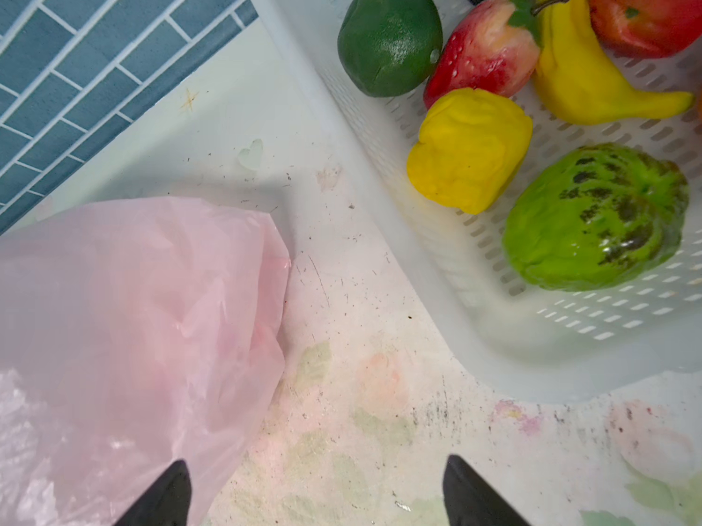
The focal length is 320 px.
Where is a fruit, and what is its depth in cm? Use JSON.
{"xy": [470, 148], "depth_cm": 18.4}
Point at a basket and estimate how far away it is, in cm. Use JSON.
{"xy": [657, 315], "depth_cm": 12.6}
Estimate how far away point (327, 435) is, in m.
0.271
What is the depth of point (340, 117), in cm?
18.3
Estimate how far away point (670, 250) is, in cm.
14.7
